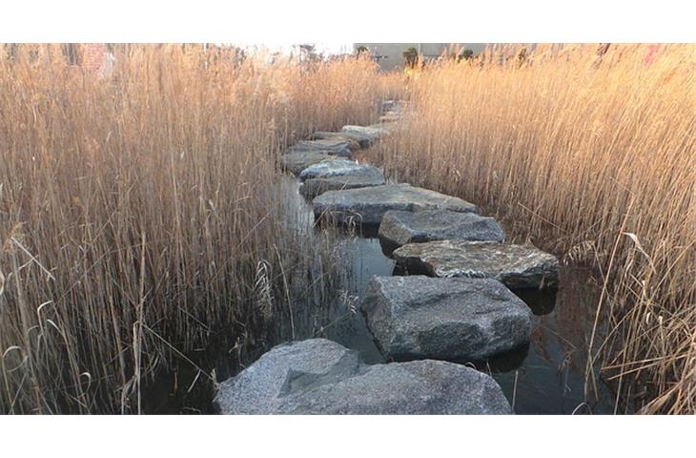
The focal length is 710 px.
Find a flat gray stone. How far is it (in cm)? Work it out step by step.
Location: (354, 385)
Edges: (225, 382), (500, 390)
Size in the image = sqrt((500 - 225)^2 + (390 - 382)^2) = 275 px
Physical size: about 75.0 cm
Depth = focal length * physical size / size in the image = 710 * 75.0 / 275 = 193.6 cm
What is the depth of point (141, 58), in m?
2.222
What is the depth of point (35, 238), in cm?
194.8
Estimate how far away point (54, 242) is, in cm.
201.1
